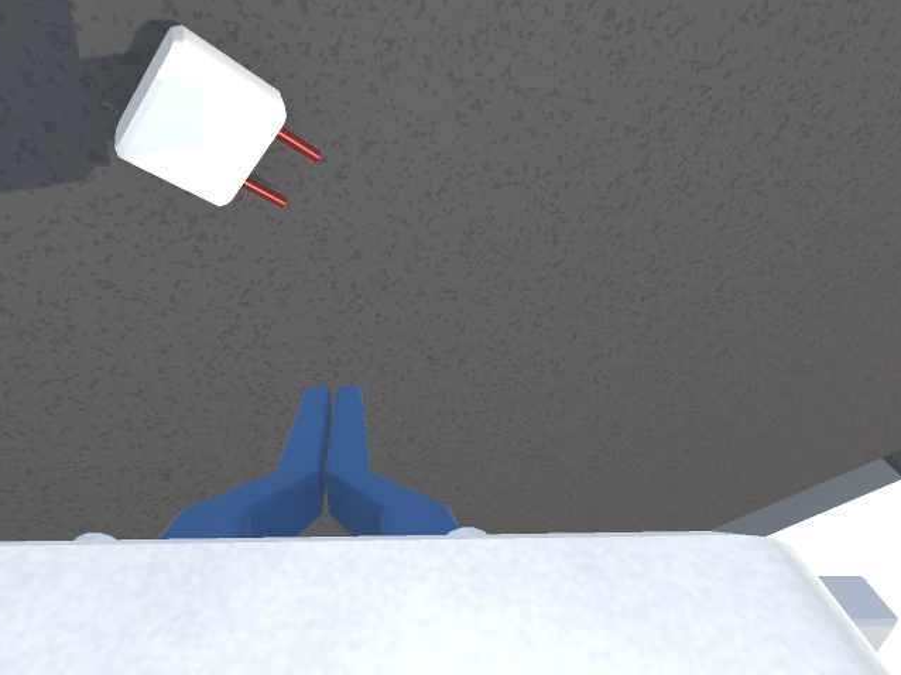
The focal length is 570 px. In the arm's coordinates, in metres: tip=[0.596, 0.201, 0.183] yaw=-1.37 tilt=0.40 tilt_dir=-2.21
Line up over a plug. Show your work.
Plug: at (204, 122)
Going straight down, the gripper lands at: (258, 136)
Offset right in the picture ≈ -0.013 m
Offset up in the picture ≈ 0.015 m
Picture right, in the arm's axes = (cos(yaw), sin(yaw)) = (cos(-1.37), sin(-1.37)) = (0.199, -0.980)
Picture up, in the arm's axes = (-sin(yaw), cos(yaw)) = (0.980, 0.199)
Move = offset right · picture right + offset up · picture up = -0.013 · (0.199, -0.980) + 0.015 · (0.980, 0.199) = (0.012, 0.016) m
Target = tip + move = (0.596, 0.201) + (0.012, 0.016) = (0.608, 0.217) m
Length of the move = √(0.012² + 0.016²) = 0.02000 m
Already lined up (within 0.02 m)? 0.02000 ≥ 0.02, so no
